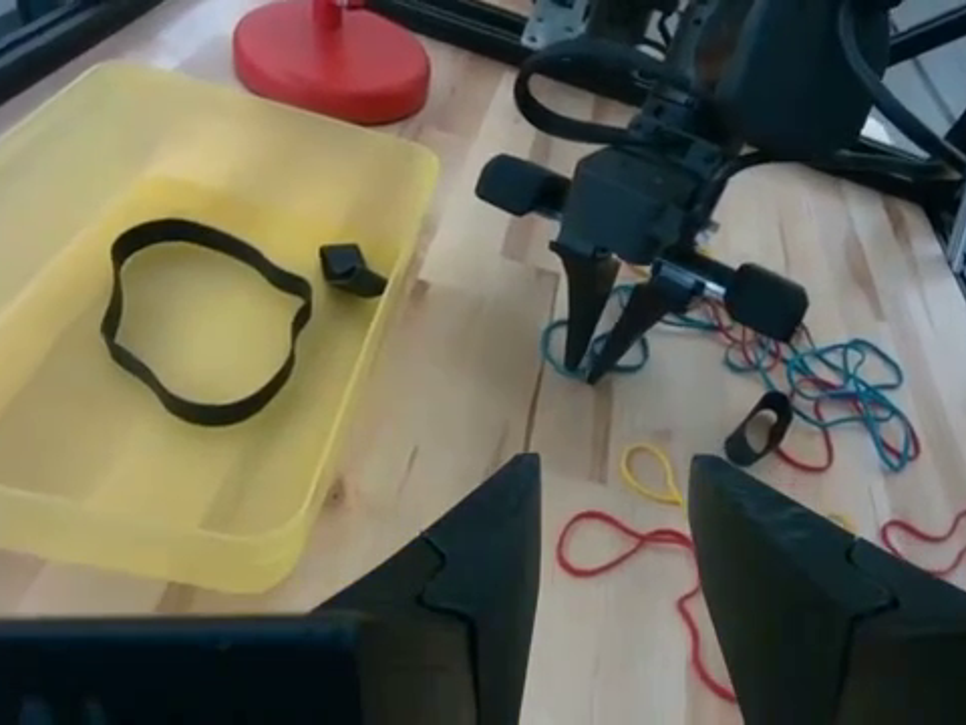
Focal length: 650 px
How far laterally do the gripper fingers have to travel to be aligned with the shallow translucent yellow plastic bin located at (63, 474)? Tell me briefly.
Around 21.7 centimetres to the left.

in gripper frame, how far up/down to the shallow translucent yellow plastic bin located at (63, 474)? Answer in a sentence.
The gripper should go 7.7 centimetres down.

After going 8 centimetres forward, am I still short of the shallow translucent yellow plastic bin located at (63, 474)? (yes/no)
yes

